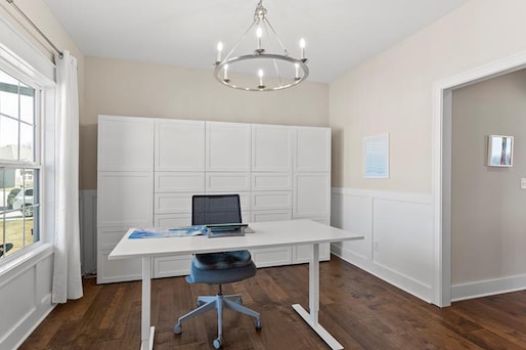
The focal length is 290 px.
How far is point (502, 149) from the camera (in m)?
2.969
